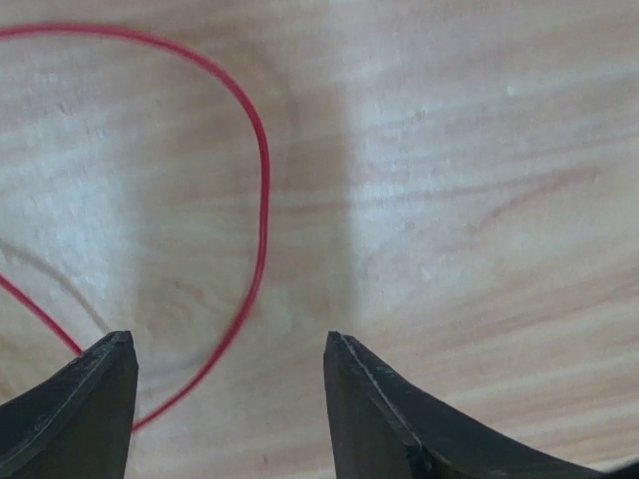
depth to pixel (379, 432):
92 millimeters
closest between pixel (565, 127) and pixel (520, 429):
pixel (565, 127)
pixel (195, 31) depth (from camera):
136 millimeters
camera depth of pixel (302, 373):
164 millimeters
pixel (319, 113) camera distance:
145 millimeters
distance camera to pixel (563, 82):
150 millimeters
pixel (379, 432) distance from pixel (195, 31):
93 millimeters
